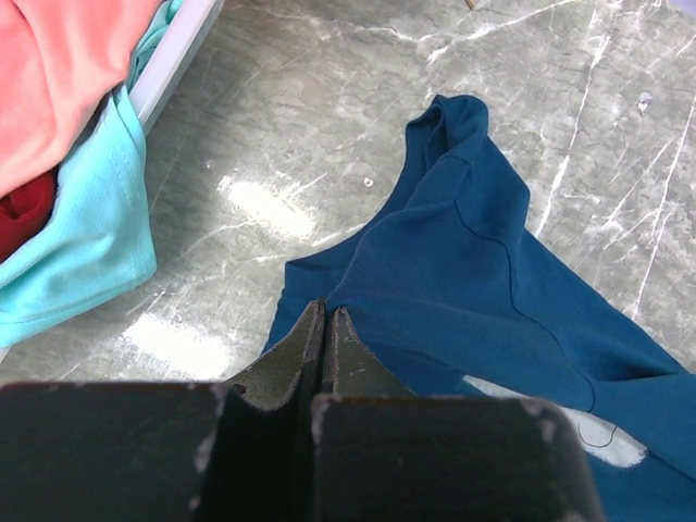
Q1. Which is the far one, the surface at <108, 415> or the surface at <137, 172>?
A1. The surface at <137, 172>

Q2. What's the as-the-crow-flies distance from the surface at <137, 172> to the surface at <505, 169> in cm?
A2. About 24.4 cm

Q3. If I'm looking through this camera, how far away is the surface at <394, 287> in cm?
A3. About 27.3 cm

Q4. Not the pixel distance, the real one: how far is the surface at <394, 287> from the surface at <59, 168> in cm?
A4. About 19.8 cm

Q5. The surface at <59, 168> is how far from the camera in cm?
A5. About 21.7 cm

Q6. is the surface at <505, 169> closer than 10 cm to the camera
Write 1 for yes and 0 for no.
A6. 0

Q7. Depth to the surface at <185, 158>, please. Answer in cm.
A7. About 32.0 cm

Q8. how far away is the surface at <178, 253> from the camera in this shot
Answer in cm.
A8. About 32.1 cm

